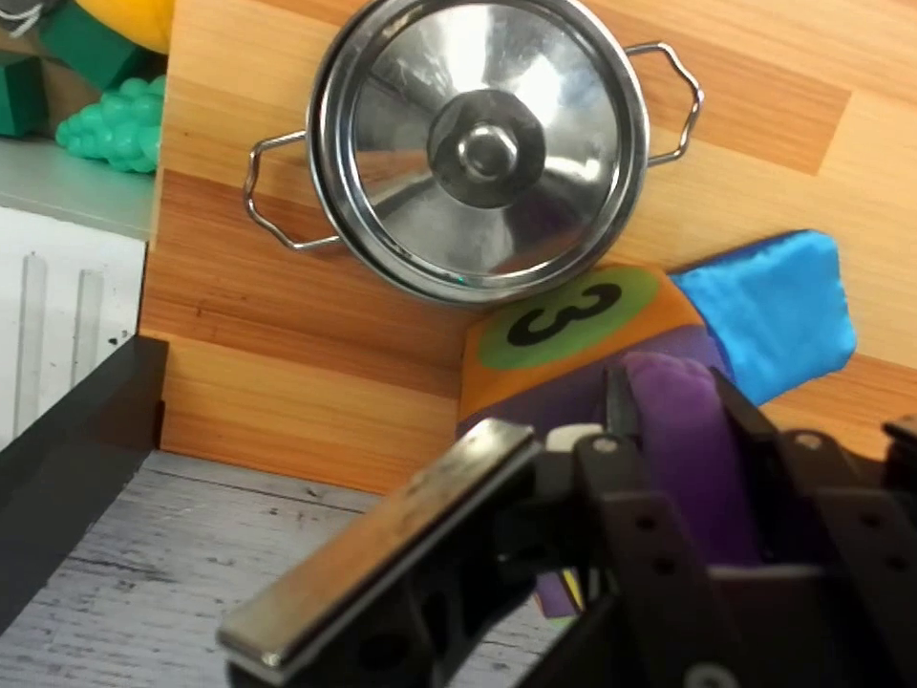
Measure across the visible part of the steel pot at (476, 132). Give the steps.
Real span ≈ 10.4 cm
Opposite edges: (315, 83), (638, 198)
Apparent span = sqrt((638 - 315)^2 + (198 - 83)^2) = 343 px
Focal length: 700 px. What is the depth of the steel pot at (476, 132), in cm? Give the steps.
Distance from the camera = focal length * real span / apparent span = 700 * 10.4 / 343 = 21.2 cm
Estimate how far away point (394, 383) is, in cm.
28.2
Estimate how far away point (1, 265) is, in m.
0.250
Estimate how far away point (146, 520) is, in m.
0.247
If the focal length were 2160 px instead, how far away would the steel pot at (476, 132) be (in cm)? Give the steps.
Distance from the camera = focal length * real span / apparent span = 2160 * 10.4 / 343 = 65.5 cm
